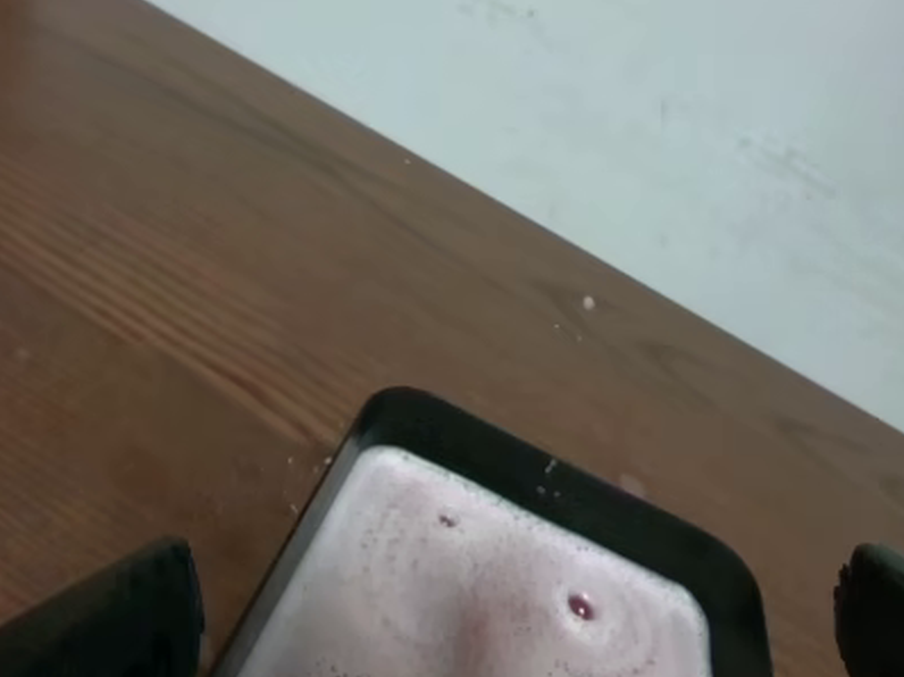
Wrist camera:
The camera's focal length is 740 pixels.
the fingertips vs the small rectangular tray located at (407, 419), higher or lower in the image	Lower.
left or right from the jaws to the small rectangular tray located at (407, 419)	Left.
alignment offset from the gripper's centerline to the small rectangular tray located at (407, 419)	48mm left, 106mm down.
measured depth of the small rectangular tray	317mm.
